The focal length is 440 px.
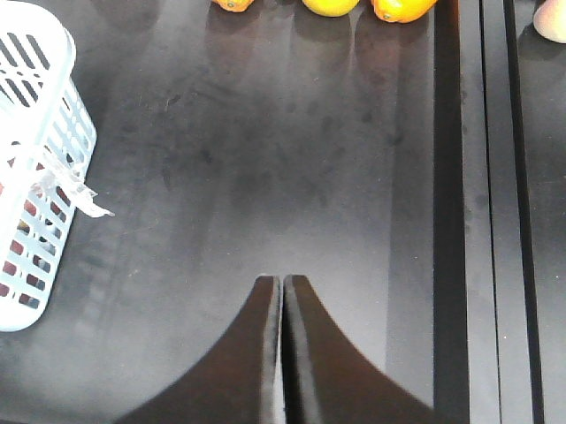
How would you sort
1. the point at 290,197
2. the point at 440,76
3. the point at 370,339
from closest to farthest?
the point at 370,339 < the point at 290,197 < the point at 440,76

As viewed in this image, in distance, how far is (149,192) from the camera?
0.464 meters

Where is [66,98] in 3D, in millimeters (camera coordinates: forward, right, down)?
(384, -189, -86)

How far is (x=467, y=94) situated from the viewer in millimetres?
460

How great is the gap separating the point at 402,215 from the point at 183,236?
0.761 feet

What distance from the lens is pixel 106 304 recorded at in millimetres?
416

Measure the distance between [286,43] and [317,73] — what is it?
0.058m

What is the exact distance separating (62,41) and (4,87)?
0.143 meters

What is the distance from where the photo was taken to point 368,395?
0.066 meters

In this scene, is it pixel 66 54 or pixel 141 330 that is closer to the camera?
pixel 66 54

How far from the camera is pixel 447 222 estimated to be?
1.468 ft

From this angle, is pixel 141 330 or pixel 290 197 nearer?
pixel 141 330

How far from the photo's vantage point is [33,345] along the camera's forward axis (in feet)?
1.305

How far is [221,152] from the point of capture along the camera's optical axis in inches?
19.26

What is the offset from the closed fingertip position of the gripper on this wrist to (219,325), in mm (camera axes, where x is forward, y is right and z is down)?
(297, -62, 91)

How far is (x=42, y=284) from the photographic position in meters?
0.397

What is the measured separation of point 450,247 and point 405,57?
258 millimetres

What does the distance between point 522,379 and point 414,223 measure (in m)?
0.171

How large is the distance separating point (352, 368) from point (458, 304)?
0.365 m

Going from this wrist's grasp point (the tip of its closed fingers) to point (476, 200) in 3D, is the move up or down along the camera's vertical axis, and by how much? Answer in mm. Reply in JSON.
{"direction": "up", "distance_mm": 28}

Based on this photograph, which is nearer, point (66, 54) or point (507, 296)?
point (66, 54)

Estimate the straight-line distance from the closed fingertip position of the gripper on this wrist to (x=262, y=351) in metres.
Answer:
0.041

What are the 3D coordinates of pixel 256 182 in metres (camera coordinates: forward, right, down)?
(0.478, -0.030, -0.017)

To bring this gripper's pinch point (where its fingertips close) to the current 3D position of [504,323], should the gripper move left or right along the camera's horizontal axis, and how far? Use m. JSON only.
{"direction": "right", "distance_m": 0.187}

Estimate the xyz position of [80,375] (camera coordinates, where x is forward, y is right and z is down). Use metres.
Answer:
(0.391, -0.181, 0.158)

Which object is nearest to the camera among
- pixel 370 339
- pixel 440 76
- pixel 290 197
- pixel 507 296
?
pixel 507 296

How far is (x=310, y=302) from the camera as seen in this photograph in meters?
0.101
